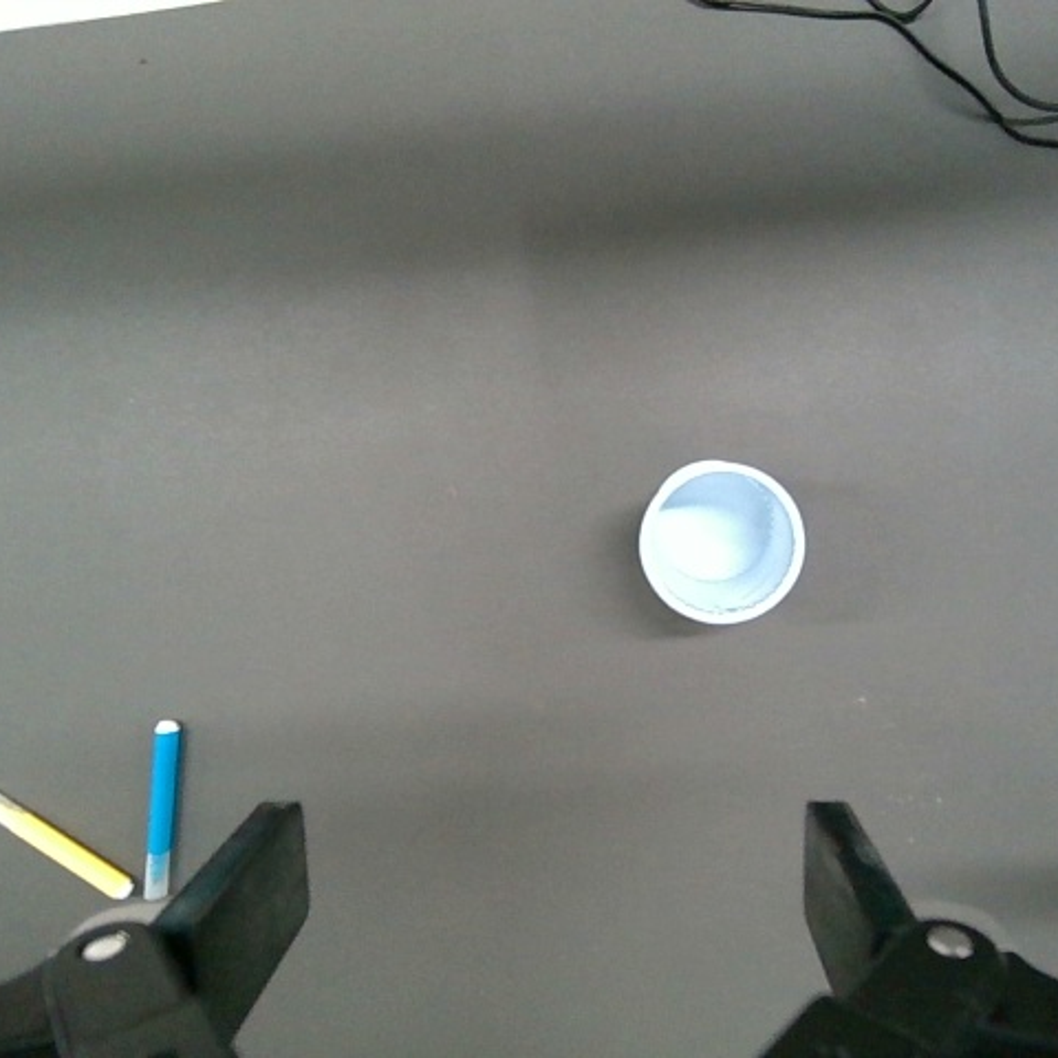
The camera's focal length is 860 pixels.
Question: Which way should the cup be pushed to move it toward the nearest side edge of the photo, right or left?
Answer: right

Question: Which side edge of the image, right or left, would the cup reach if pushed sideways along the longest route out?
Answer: left

